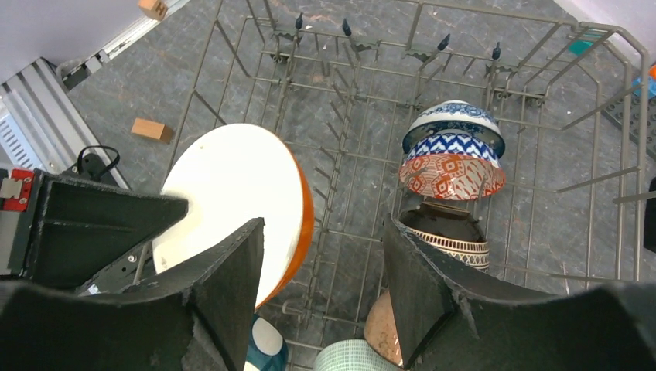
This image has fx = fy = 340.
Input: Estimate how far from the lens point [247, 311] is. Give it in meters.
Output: 0.116m
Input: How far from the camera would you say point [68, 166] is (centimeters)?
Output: 52.8cm
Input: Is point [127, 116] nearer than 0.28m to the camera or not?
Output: no
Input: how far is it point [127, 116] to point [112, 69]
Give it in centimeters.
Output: 9.3cm
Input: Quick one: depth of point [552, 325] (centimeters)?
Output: 4.3cm
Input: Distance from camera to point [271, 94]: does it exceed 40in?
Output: no
